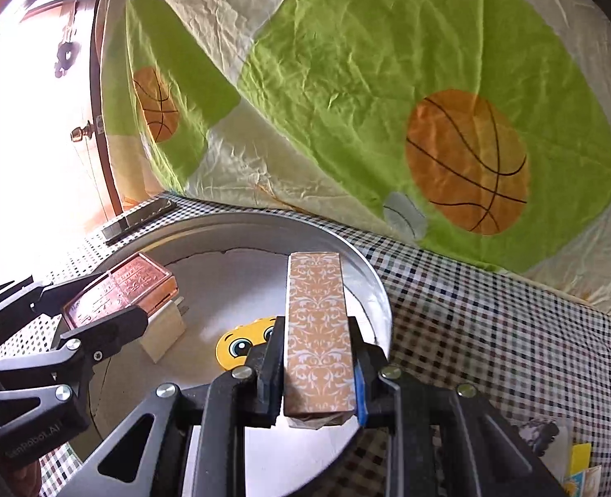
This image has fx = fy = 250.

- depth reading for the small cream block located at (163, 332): 0.18 metres
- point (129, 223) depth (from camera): 0.38 metres
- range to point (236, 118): 0.34 metres
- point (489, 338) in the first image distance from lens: 0.19 metres
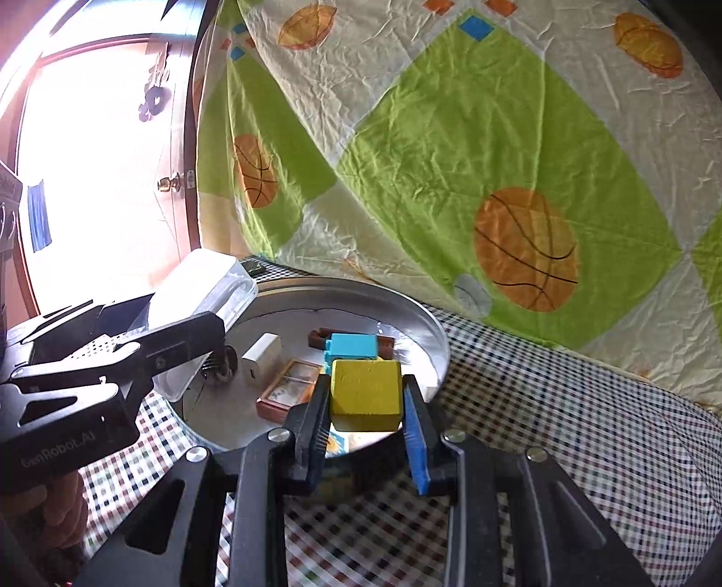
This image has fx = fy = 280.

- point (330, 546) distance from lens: 0.13 metres
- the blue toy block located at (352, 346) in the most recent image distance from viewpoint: 0.23 metres
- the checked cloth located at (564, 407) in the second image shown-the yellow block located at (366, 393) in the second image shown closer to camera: the yellow block
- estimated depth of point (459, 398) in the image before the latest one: 0.06 metres
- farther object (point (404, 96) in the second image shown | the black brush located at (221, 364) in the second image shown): point (404, 96) in the second image shown
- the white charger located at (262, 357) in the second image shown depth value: 0.25 metres
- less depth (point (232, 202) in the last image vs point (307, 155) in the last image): point (307, 155) in the last image
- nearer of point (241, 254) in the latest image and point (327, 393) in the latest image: point (327, 393) in the latest image
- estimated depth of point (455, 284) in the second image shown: 0.40 metres
